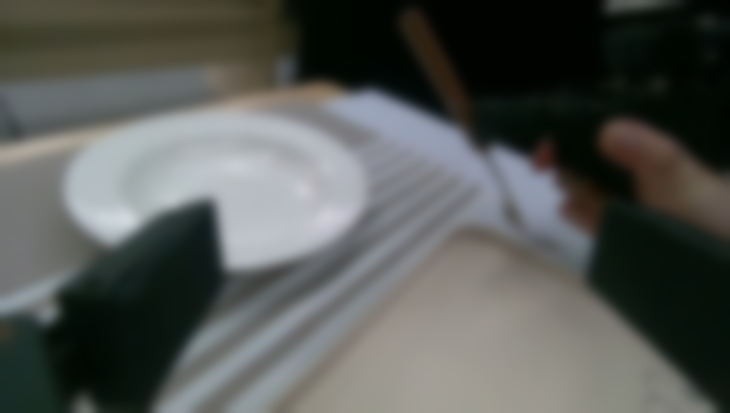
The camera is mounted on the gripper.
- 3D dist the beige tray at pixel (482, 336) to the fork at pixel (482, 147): 125mm
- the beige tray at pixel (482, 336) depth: 247mm
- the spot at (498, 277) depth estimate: 295mm
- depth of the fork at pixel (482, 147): 241mm
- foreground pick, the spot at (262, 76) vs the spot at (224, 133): the spot at (224, 133)
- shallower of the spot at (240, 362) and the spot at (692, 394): the spot at (240, 362)
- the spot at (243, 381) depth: 196mm
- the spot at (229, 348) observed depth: 210mm
